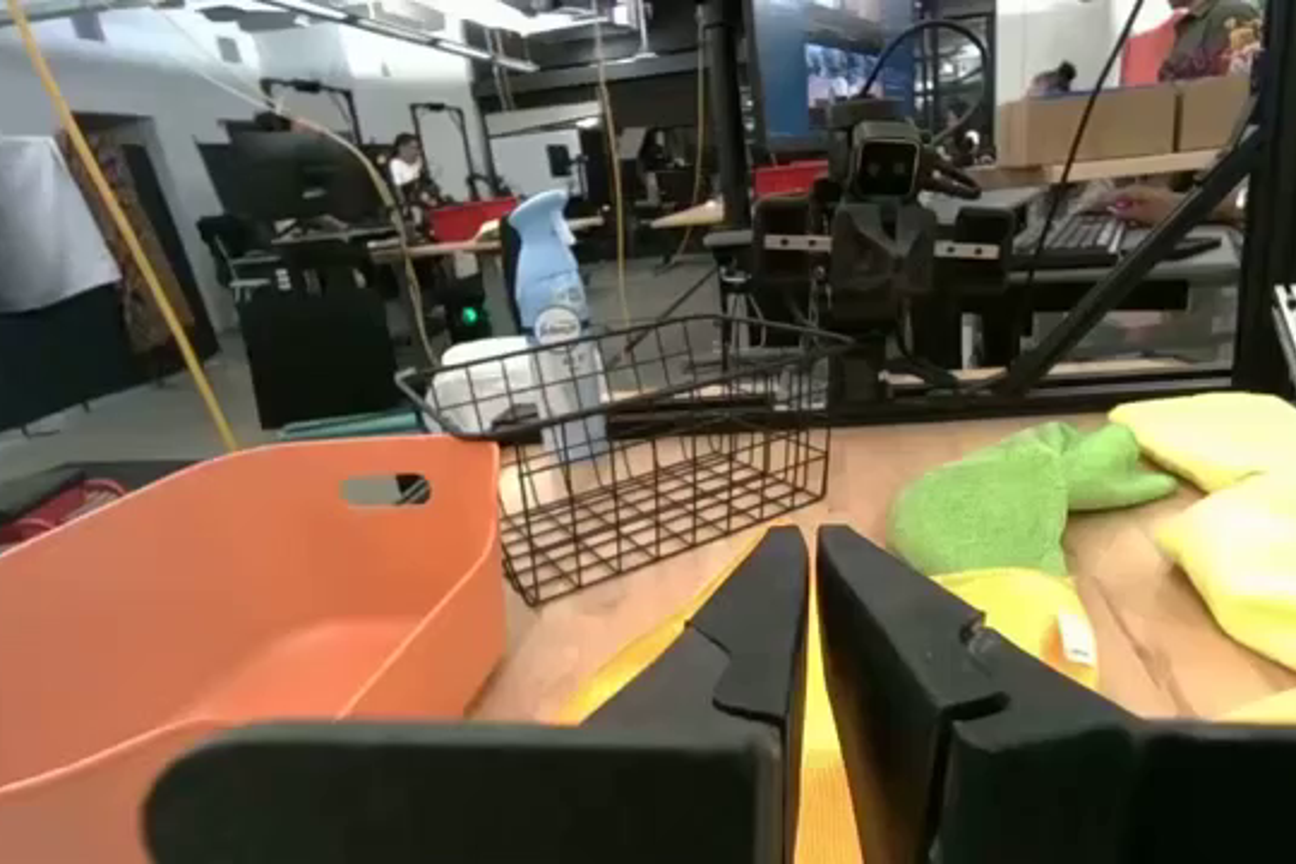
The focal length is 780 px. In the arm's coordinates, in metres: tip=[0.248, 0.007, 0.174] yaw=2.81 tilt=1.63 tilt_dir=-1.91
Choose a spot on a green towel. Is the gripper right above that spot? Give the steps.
Green towel: at (980, 514)
Spot straight below the gripper: below the picture
Offset right in the picture ≈ 0.119 m
Offset up in the picture ≈ 0.338 m
Picture right, in the arm's axes = (cos(yaw), sin(yaw)) = (cos(2.81), sin(2.81)) = (-0.946, 0.326)
Picture up, in the arm's axes = (-sin(yaw), cos(yaw)) = (-0.326, -0.946)
Move = offset right × picture right + offset up × picture up = 0.119 × (-0.946, 0.326) + 0.338 × (-0.326, -0.946) = (-0.223, -0.281) m
Target = tip + move = (0.248, 0.007) + (-0.223, -0.281) = (0.025, -0.274) m
Length of the move = √((-0.223)² + (-0.281)²) = 0.359 m
Lined up (within 0.02 m)? 0.359 ≥ 0.02, so no
